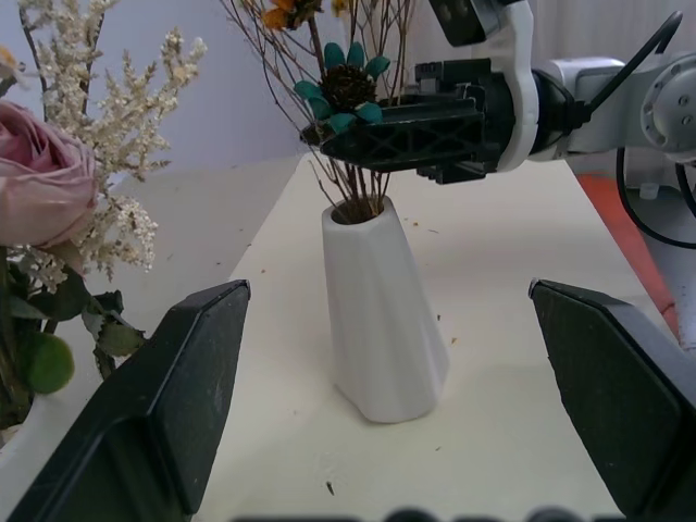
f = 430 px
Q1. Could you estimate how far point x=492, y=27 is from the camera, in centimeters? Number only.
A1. 21.9

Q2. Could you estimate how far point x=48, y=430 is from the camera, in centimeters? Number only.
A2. 16.9

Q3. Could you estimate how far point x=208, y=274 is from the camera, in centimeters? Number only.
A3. 49.3

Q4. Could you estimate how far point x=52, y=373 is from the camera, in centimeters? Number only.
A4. 17.2

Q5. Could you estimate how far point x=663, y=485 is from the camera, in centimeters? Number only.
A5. 6.3

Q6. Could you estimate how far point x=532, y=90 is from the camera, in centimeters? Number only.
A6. 22.5

